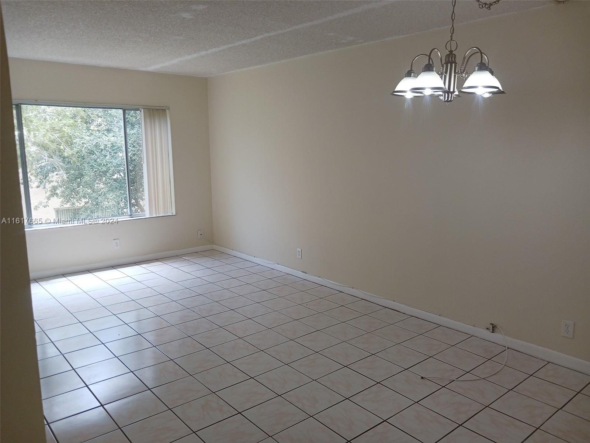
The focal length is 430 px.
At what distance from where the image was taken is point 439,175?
11.6ft

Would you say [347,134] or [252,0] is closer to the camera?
[252,0]

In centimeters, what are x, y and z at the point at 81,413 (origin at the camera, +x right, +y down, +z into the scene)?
(-124, 111, 249)

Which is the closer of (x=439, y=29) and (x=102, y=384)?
(x=102, y=384)

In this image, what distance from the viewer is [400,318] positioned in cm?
385

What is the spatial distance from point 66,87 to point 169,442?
438cm

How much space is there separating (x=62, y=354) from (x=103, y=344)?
29 cm

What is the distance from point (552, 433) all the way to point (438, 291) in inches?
58.3

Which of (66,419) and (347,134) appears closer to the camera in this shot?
(66,419)

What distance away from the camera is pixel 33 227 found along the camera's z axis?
16.4 ft

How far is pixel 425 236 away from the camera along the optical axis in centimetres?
370

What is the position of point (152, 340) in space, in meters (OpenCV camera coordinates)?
(-1.14, 0.96, 3.44)

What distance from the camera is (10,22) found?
3.26m

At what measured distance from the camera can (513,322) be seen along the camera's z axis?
10.5ft

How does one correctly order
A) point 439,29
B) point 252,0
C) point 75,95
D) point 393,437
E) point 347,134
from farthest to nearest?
1. point 75,95
2. point 347,134
3. point 439,29
4. point 252,0
5. point 393,437

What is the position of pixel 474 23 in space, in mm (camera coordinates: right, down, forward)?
(1340, -1475, 3199)

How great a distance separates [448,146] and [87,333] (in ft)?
11.0

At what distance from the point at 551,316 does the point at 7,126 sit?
3.34 meters

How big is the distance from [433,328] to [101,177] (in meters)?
4.32

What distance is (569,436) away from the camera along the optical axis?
227cm

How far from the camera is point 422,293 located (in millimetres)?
3793

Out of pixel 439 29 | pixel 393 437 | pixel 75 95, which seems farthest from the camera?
pixel 75 95

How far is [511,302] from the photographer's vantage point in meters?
3.21
